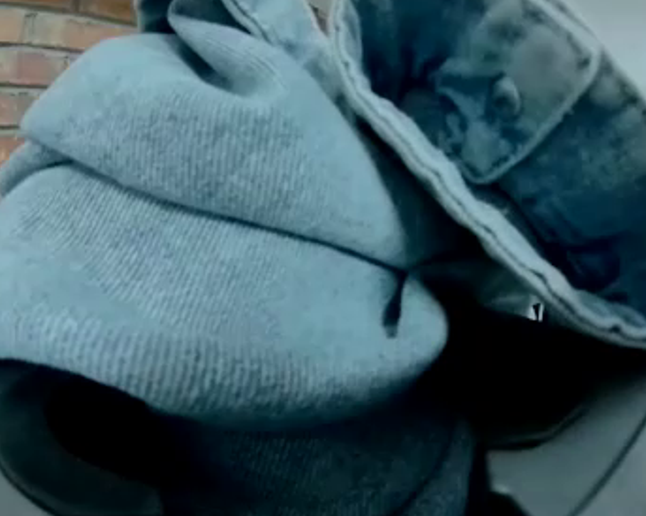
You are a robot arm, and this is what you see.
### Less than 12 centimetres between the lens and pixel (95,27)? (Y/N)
N

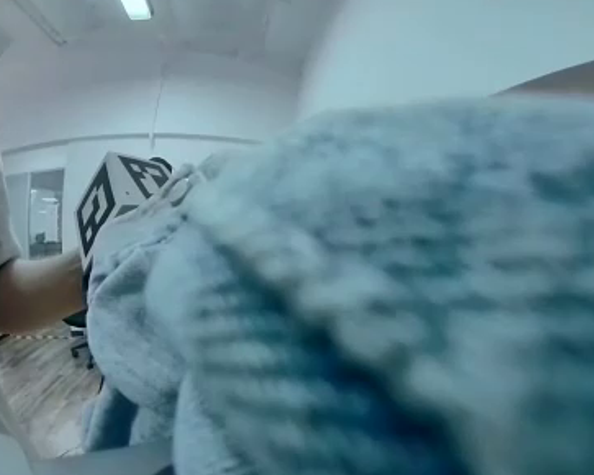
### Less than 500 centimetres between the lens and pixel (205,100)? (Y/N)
Y

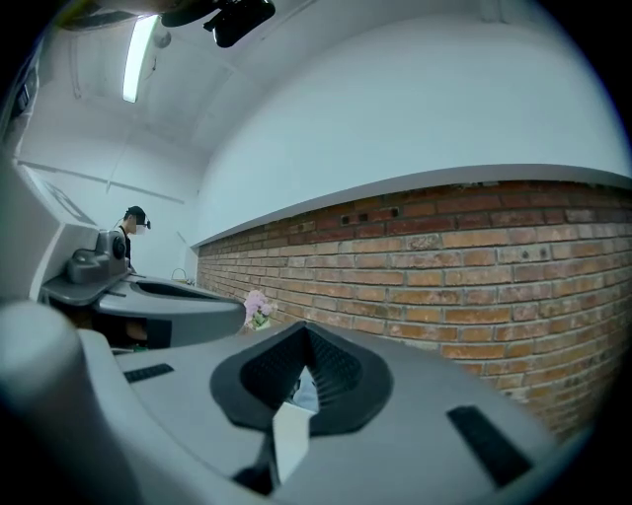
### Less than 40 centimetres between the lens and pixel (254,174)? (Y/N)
N

